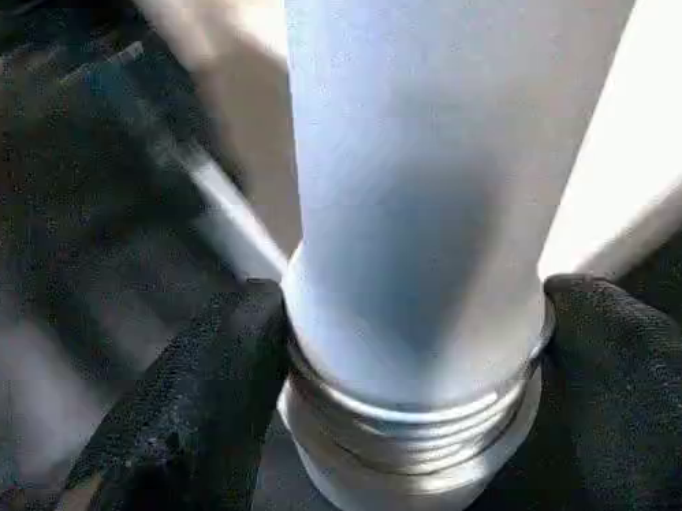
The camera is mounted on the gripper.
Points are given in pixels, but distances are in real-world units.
Input: Distance, point 179,320 to point 539,462? Tell me briefly.
Output: About 10.8 centimetres, straight-line.
Input: From where this photo was taken, how far away is point 406,392? Tell me briefly.
Output: Around 8.3 centimetres.
Input: quick q: point 289,458 farther from cam than point 416,388?
Output: Yes.
Input: By what amount is point 179,320 deeper than point 539,462? Tell me briefly.
Output: Point 179,320 is farther by 3.0 centimetres.
Input: distance point 289,458 and point 406,392
Tell me briefly.
Output: The distance is about 6.5 centimetres.
